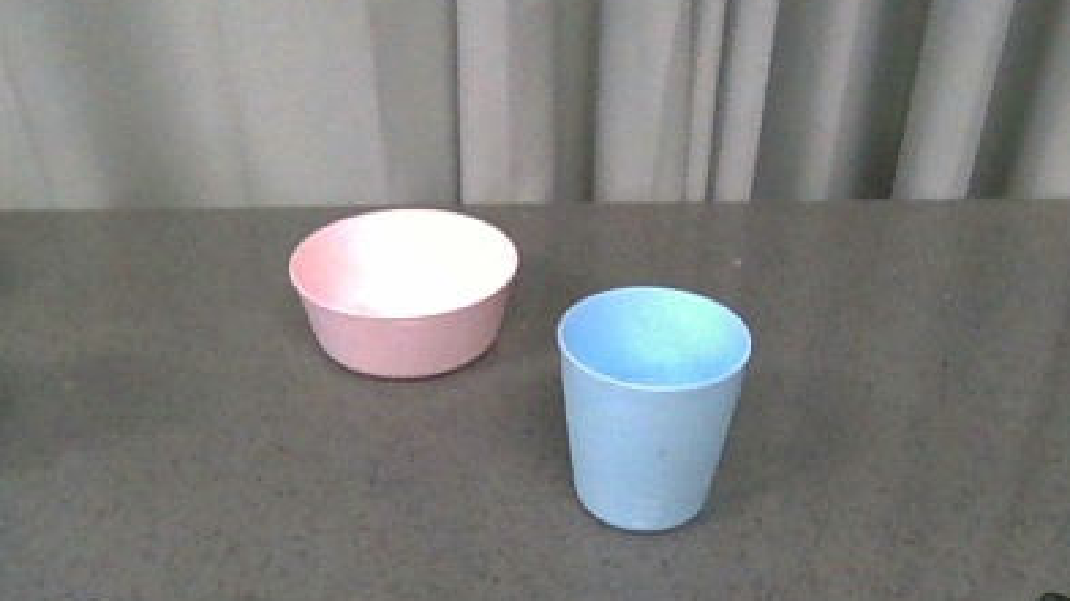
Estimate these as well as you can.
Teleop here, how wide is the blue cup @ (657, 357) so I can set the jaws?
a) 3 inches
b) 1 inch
a)
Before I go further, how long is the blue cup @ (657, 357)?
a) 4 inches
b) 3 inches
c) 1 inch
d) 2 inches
a)
